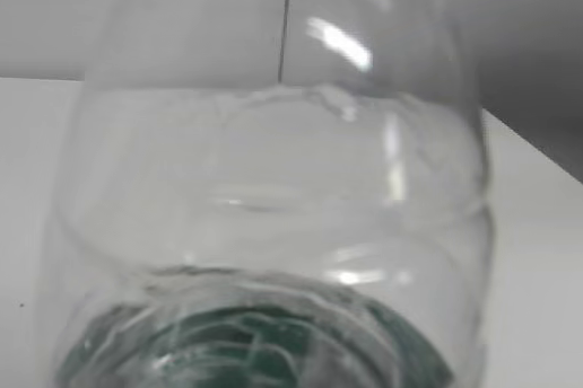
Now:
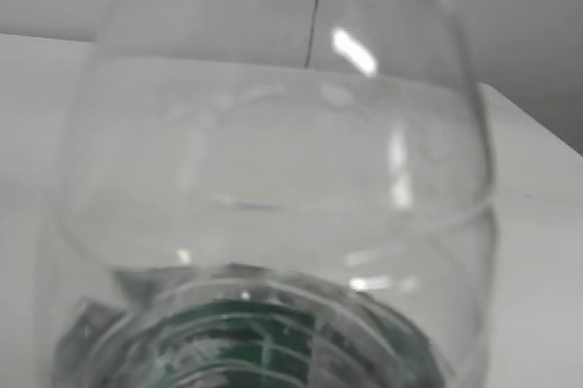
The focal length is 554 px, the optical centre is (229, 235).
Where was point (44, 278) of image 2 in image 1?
out of view
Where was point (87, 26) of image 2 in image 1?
[38, 62]
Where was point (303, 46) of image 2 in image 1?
[269, 71]
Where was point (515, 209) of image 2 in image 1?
[503, 251]
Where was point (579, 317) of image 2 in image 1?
out of view
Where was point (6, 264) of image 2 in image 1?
out of view
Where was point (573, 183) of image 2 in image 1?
[568, 213]
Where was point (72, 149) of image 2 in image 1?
out of view
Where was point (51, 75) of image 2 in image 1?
out of view
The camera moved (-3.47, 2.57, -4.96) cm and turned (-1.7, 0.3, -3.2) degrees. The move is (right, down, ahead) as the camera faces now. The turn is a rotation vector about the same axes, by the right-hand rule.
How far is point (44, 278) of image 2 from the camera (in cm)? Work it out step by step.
Same point in image 1: out of view, so can't triangulate
Depth by eye: about 26.4 cm
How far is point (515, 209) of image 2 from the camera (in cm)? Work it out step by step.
Same point in image 1: (503, 251)
Lens distortion: small
With the camera's turn undone = (503, 251) rotated by (1.7, -0.3, 3.2) degrees = (498, 250)
Disparity in y = 250 - 209 = 41 px
Pixels from centre = 250 - 235 = 15 px
Depth = (focal length * move down - pixels from centre * move ahead) / disparity = (554 * 2.57 - 15 * (-4.96)) / 41 = (1423.78 - (-74.4)) / 41 = 1498.18 / 41 = 36.5 cm
